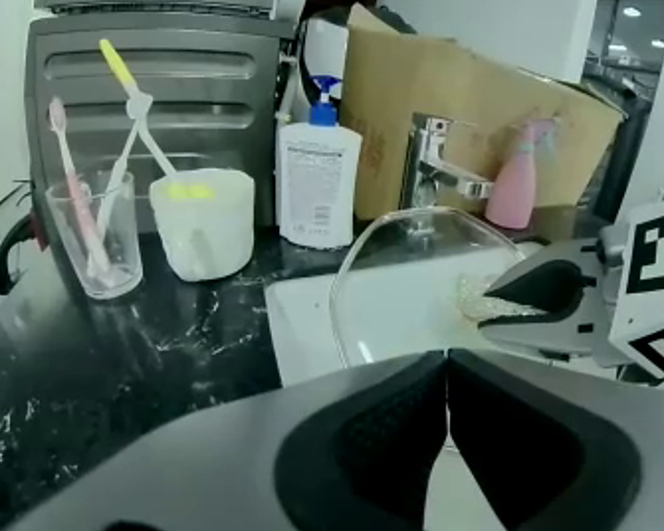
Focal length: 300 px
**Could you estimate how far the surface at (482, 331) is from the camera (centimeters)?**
22.9 cm

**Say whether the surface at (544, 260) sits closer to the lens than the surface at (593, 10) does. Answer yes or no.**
yes

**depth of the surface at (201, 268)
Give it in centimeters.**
30.1 cm

